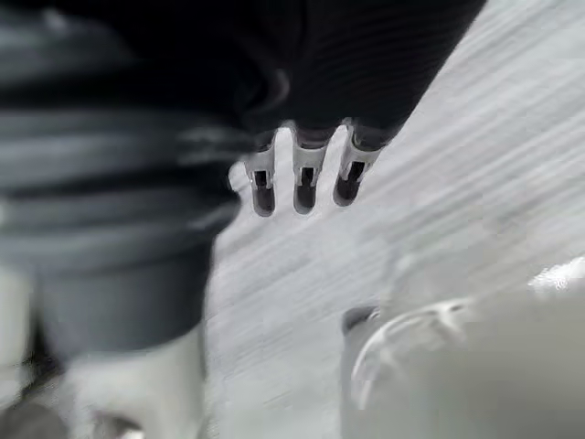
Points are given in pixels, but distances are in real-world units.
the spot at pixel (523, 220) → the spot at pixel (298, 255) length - 41 centimeters
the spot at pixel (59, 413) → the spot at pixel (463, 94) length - 140 centimeters
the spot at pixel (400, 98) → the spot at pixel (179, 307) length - 7 centimeters
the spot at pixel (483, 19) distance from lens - 53 centimeters
